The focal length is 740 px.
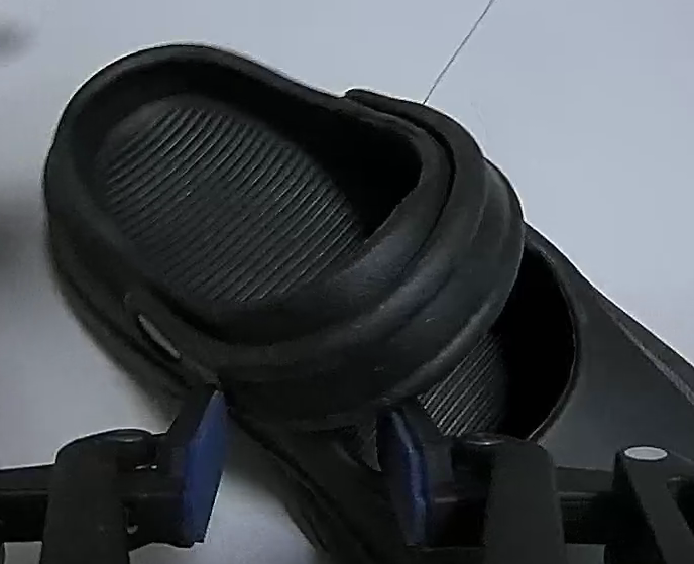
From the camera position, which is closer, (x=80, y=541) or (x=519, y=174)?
(x=80, y=541)

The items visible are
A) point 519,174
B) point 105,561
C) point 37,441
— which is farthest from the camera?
point 519,174

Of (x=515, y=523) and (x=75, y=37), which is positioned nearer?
(x=515, y=523)

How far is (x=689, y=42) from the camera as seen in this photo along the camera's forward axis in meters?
0.31

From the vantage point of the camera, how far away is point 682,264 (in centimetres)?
26.2

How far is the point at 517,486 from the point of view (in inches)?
3.27

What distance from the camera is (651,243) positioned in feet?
0.87

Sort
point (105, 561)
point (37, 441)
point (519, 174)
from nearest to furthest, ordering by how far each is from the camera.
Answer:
1. point (105, 561)
2. point (37, 441)
3. point (519, 174)

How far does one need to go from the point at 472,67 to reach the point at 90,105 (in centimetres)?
16.4

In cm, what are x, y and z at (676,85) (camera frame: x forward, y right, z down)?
(29.6, 14.4, -8.3)

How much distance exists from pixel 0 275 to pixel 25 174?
0.140 feet

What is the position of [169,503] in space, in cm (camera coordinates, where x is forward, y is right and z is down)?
(9.1, -2.2, 2.9)

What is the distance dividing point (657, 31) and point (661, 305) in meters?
0.14

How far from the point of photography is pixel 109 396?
0.23m

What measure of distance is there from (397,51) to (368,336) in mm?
192

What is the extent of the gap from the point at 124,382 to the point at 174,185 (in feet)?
0.27

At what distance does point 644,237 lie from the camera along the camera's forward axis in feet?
0.87

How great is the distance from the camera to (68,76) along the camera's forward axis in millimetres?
283

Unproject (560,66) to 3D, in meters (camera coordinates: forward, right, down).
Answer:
(0.296, 0.090, -0.089)

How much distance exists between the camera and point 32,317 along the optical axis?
0.800 feet

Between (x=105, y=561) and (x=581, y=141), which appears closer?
(x=105, y=561)

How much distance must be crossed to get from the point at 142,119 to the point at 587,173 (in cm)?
16.9

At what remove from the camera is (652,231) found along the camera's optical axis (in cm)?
26.7
